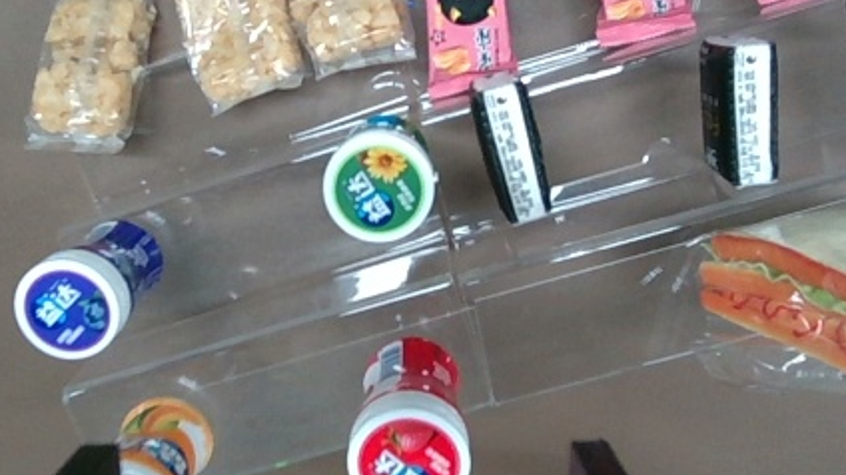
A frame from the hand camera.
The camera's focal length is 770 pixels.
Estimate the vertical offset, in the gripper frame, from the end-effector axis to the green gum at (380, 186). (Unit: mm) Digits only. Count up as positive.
25

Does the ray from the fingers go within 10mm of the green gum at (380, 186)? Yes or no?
No

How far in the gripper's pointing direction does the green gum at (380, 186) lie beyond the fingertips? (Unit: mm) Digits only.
226

